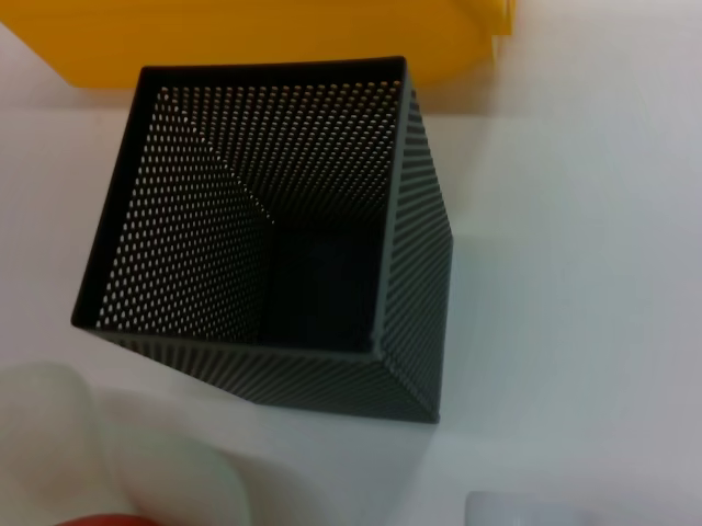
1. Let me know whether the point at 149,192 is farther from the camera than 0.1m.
yes
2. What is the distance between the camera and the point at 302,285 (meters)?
0.261m
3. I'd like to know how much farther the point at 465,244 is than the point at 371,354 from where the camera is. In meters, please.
0.112m
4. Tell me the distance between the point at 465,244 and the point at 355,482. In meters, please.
0.095m
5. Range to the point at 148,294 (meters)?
0.184m
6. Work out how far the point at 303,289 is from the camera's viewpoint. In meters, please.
0.261m
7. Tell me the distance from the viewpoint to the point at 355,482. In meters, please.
0.232m
